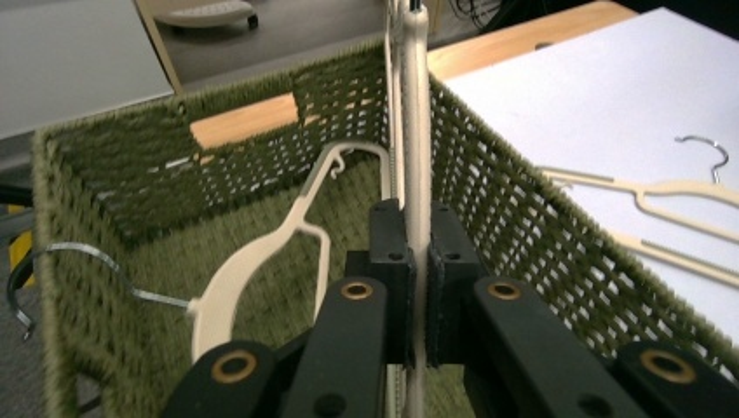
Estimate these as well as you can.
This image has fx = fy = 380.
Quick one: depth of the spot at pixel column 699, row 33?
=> 0.598 m.
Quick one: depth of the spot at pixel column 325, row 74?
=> 0.300 m.
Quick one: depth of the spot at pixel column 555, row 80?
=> 0.501 m.
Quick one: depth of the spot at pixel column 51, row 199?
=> 0.203 m.
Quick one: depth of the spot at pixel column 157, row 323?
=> 0.276 m.
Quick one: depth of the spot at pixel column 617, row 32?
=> 0.592 m.
